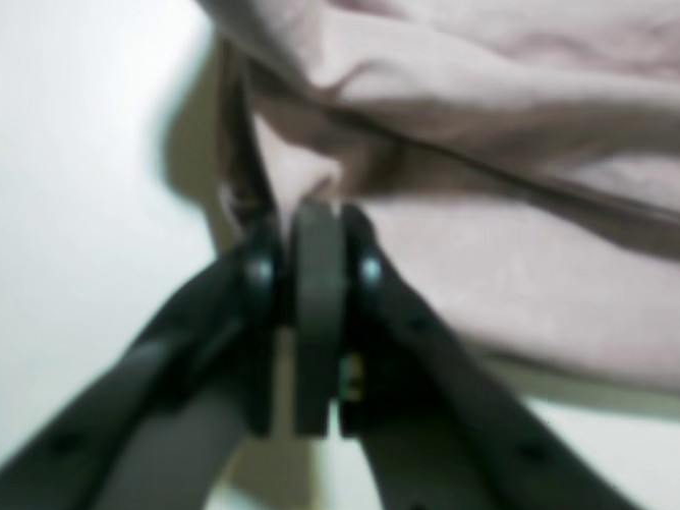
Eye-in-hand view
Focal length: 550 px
**How far off is the spot at pixel (350, 138) from whoever took this picture?
[A] 2 inches
[B] 24 inches
[C] 5 inches
[D] 11 inches**
C

**Checking: how far is the spot at pixel (350, 138) from the spot at pixel (243, 318)?
[A] 2 inches
[B] 3 inches**
A

**distance camera the spot at pixel (243, 318)
[A] 17 inches
[B] 8 inches
[C] 36 inches
[D] 4 inches**
D

**closer one? the spot at pixel (237, 480) / the spot at pixel (428, 502)
[A] the spot at pixel (428, 502)
[B] the spot at pixel (237, 480)**
A

**Compute the depth of the spot at pixel (240, 192) in camera coordinates.
[A] 9 inches
[B] 1 inch
[C] 3 inches
[D] 5 inches**
D

**please estimate depth for the spot at pixel (403, 158)
[A] 10 inches
[B] 6 inches
[C] 32 inches
[D] 18 inches**
B

**What's the range from the camera to the spot at pixel (73, 361)?
[A] 4 inches
[B] 2 inches
[C] 1 inch**
A

**Give me the direct distance from the spot at pixel (237, 480) to the spot at pixel (403, 158).
[A] 2 inches
[B] 7 inches
[C] 3 inches
[D] 14 inches**
C

